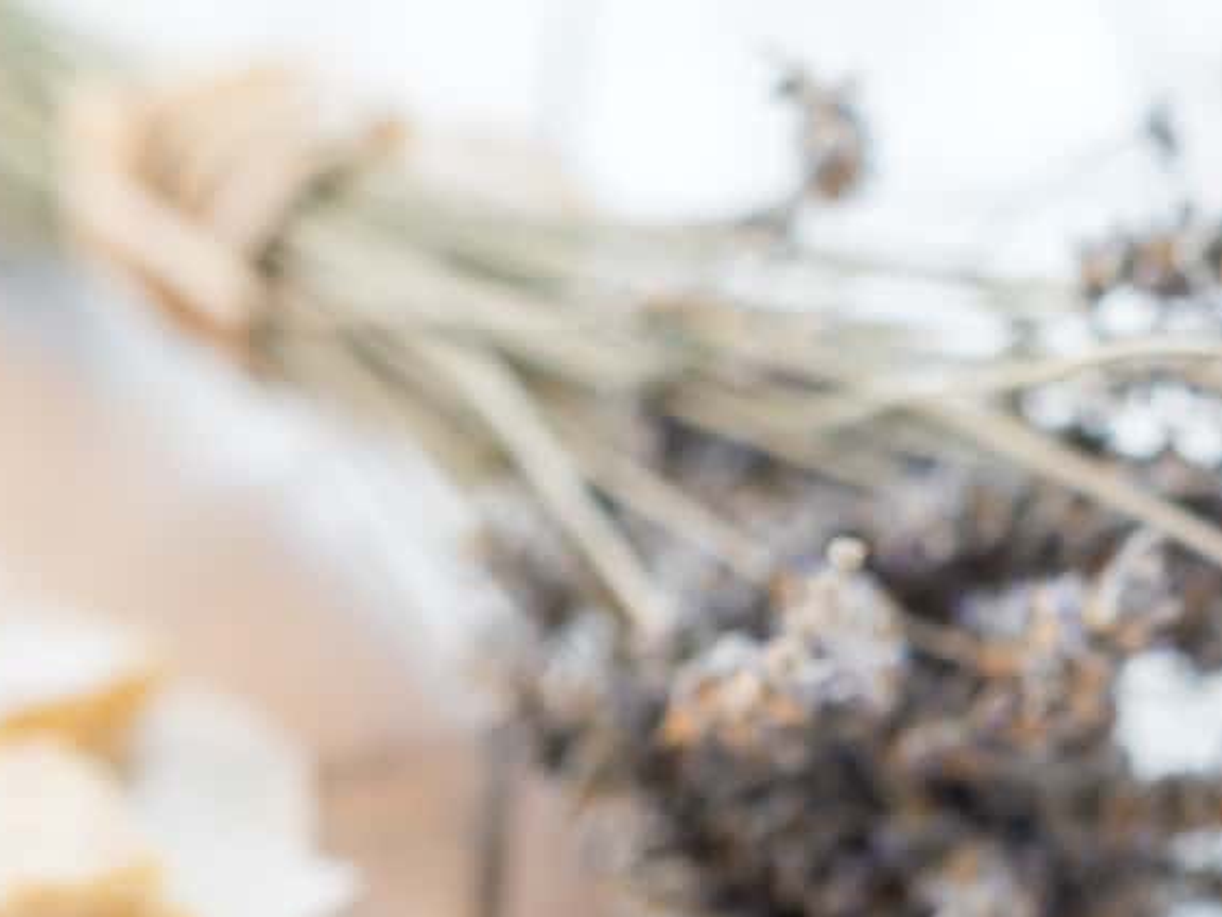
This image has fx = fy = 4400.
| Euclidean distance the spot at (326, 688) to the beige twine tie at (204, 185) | 0.09 m. |
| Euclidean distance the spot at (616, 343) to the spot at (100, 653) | 0.08 m. |
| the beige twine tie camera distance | 0.66 m. |
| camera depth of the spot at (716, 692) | 0.44 m. |
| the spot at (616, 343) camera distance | 0.57 m. |
